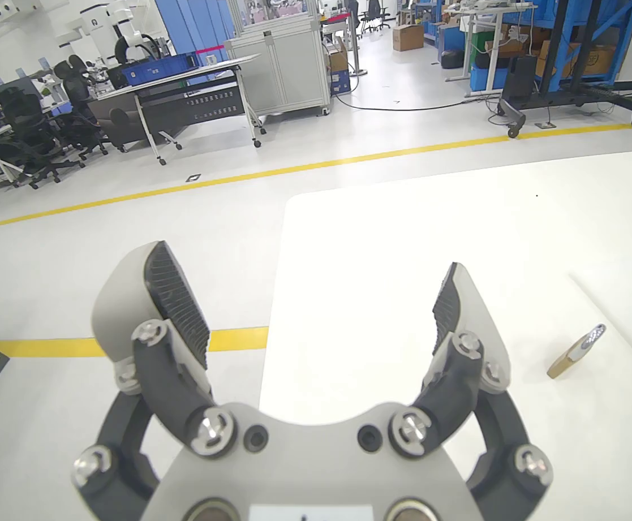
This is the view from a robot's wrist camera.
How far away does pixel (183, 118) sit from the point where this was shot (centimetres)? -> 254.0 cm
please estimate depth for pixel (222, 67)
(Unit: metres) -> 2.144 m
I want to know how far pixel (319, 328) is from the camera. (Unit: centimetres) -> 32.4 cm
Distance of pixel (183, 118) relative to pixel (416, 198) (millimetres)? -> 2843 mm
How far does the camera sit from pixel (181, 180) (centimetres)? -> 228.5 cm
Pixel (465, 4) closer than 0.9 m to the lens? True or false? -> false
